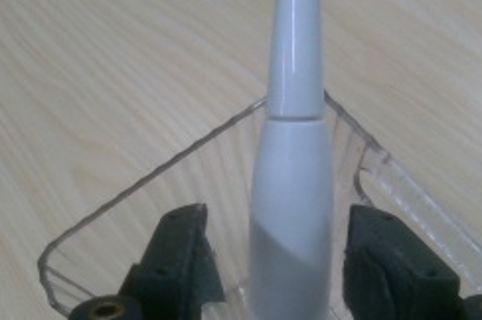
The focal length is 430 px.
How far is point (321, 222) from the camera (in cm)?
9.2
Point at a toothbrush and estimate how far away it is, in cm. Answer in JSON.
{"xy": [293, 168], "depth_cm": 8.9}
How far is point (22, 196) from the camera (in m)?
0.25
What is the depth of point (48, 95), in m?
0.28
